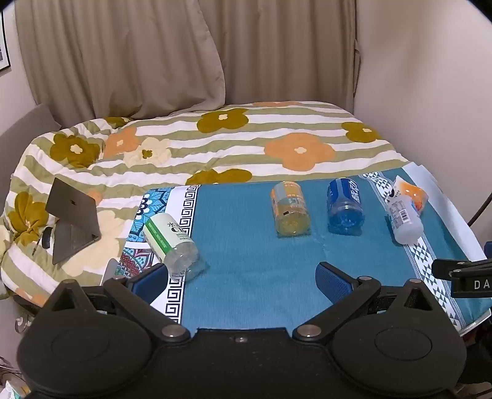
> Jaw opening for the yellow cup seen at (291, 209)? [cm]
5.3 cm
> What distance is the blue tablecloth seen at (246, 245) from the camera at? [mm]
379 mm
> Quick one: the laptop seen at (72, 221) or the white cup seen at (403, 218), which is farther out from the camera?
the laptop
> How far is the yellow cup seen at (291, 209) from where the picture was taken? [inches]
13.8 in
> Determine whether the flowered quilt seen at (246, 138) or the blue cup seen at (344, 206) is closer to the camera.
the blue cup
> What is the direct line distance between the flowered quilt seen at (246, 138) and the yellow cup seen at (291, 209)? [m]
0.697 m
